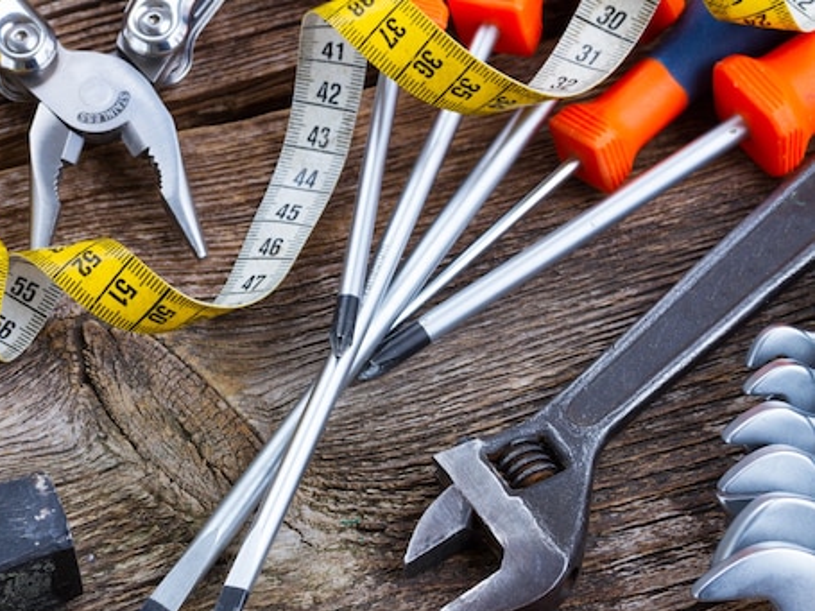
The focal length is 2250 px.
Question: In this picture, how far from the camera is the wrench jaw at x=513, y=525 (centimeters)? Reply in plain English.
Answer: The distance from the camera to the wrench jaw at x=513, y=525 is 51.0 centimeters.

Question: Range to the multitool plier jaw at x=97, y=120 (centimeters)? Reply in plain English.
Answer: In camera coordinates, the multitool plier jaw at x=97, y=120 has a depth of 56.8 centimeters.

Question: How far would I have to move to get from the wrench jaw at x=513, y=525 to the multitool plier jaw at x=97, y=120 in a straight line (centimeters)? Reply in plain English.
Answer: The distance from the wrench jaw at x=513, y=525 to the multitool plier jaw at x=97, y=120 is 15.0 centimeters.

